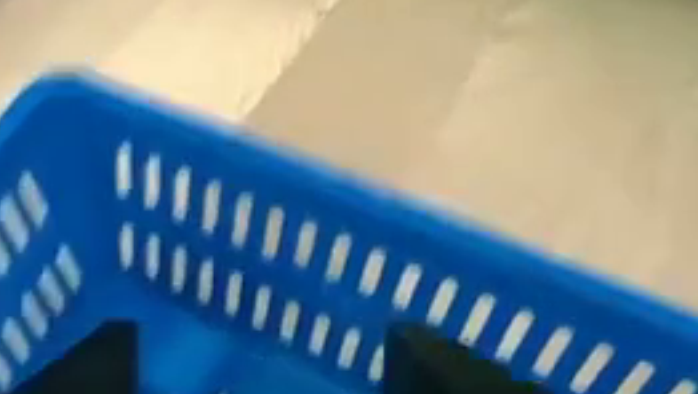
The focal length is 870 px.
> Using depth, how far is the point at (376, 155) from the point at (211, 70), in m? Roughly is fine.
About 0.05 meters, straight-line.
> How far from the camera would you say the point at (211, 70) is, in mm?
The camera is 249 millimeters from the point at (211, 70).
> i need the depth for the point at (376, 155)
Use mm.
That's 237 millimeters.
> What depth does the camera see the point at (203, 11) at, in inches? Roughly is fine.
Roughly 10 inches.
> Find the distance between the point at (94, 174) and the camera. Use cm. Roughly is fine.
Estimated at 18 centimeters.
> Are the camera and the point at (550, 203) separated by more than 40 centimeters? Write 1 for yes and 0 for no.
0
